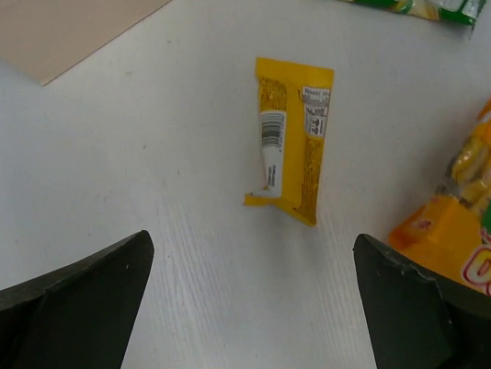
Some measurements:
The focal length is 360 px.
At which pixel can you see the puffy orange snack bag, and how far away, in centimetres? <488, 224>, 23.4 cm
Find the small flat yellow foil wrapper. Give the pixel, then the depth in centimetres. <291, 140>, 28.1 cm
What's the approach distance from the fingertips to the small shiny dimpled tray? I can't answer that: there isn't a small shiny dimpled tray in the photo.
